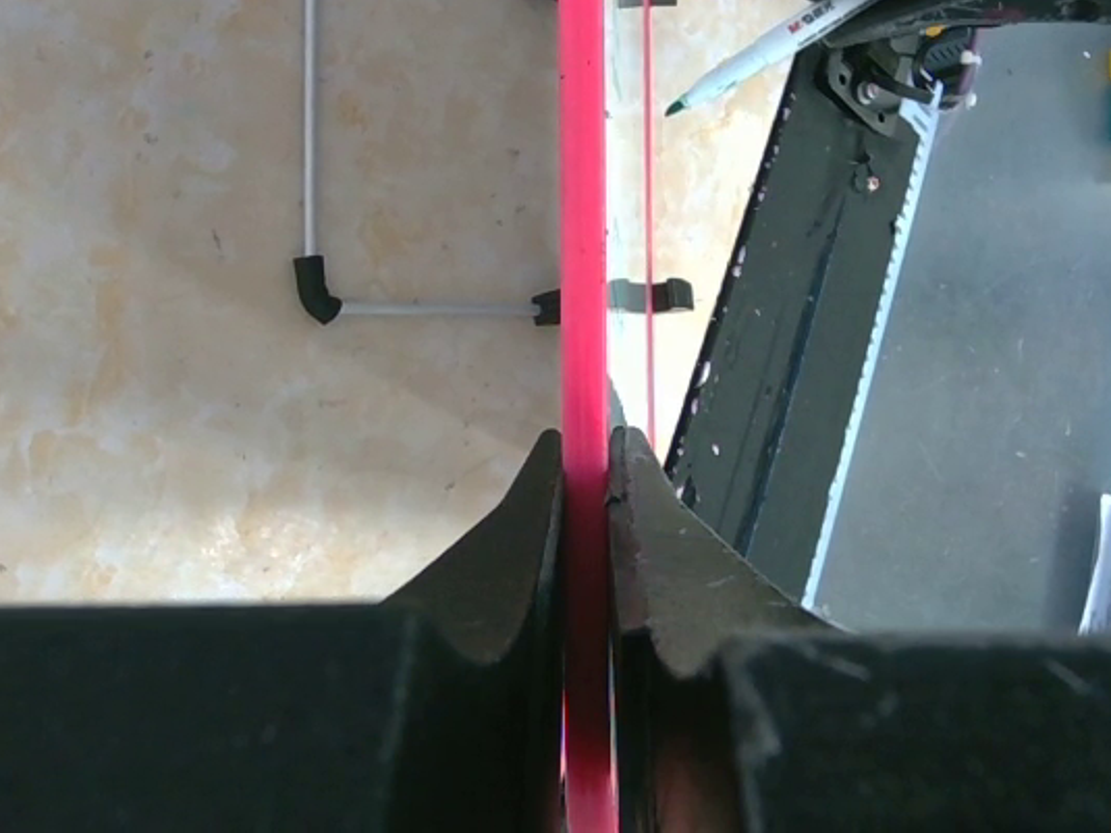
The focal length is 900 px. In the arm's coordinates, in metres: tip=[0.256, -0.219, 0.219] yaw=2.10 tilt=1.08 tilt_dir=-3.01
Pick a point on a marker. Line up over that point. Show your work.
Marker: at (800, 32)
Going straight down, the gripper lands at: (253, 426)
Gap right in the image ~ 0.123 m
Gap up in the image ~ 0.123 m
Image right, in the arm's axes = (cos(yaw), sin(yaw)) = (cos(2.10), sin(2.10)) = (-0.505, 0.863)
Image up, in the arm's axes = (-sin(yaw), cos(yaw)) = (-0.863, -0.505)
Move = gap right * image right + gap up * image up = 0.123 * (-0.505, 0.863) + 0.123 * (-0.863, -0.505) = (-0.168, 0.044) m
Target = tip + move = (0.256, -0.219) + (-0.168, 0.044) = (0.088, -0.175) m
Length of the move = sqrt((-0.168)**2 + 0.044**2) = 0.174 m
Lined up before the move (within 0.02 m)? 0.174 >= 0.02, so no
